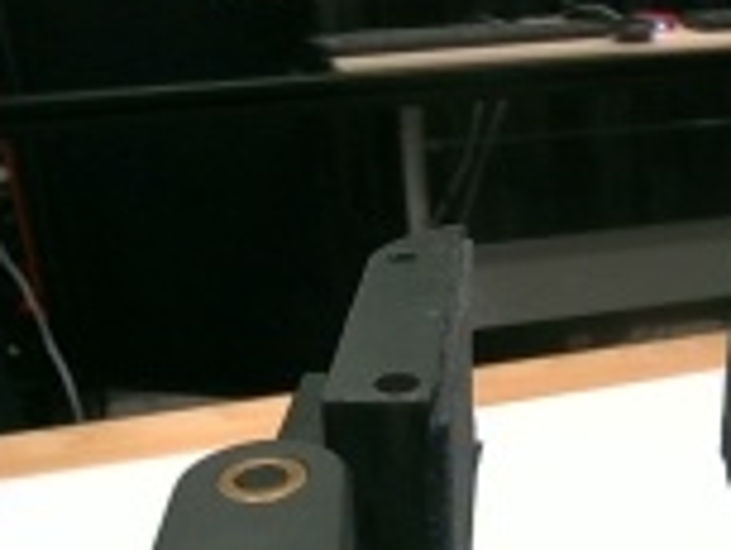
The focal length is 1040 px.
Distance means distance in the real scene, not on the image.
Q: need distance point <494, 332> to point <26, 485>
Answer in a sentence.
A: They're about 5.5 feet apart.
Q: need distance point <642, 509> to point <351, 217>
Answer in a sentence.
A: They're about 5.9 feet apart.
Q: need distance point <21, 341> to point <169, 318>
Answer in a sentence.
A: They're about 1.0 feet apart.
